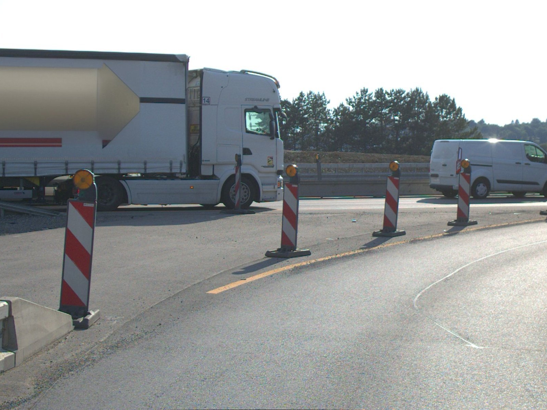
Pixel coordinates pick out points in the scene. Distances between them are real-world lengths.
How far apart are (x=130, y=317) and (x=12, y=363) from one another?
335cm

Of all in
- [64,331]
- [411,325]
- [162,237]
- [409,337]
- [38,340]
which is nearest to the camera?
[38,340]

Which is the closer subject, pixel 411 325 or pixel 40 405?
pixel 40 405

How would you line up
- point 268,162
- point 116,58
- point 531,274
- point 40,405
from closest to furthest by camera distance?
point 40,405
point 531,274
point 116,58
point 268,162

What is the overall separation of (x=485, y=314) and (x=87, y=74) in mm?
18192

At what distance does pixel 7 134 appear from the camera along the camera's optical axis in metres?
28.6

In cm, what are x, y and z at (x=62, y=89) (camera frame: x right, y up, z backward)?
(-528, 288, -2911)

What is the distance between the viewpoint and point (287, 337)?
11085 mm

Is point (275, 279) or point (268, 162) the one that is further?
point (268, 162)

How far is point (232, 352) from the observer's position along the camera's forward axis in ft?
33.5

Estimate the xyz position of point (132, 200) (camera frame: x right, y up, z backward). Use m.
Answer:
(-3.70, 0.12, -30.61)

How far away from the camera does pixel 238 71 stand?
31560mm

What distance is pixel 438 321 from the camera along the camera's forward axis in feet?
41.1

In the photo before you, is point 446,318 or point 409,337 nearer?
point 409,337

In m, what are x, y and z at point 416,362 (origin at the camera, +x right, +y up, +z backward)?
(1.20, -1.32, -9.91)

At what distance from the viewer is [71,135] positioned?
95.9ft

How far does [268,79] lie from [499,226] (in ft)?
27.4

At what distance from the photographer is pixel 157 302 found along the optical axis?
13.3 meters

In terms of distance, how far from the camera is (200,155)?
3230 centimetres

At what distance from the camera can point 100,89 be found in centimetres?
2953

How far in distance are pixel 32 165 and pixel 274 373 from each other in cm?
2079

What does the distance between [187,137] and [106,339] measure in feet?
66.2

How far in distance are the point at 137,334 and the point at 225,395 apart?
281 centimetres
